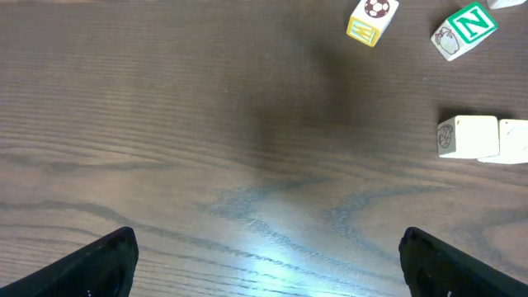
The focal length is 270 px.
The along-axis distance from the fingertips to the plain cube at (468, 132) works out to 4.7 inches.
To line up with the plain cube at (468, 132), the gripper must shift right.
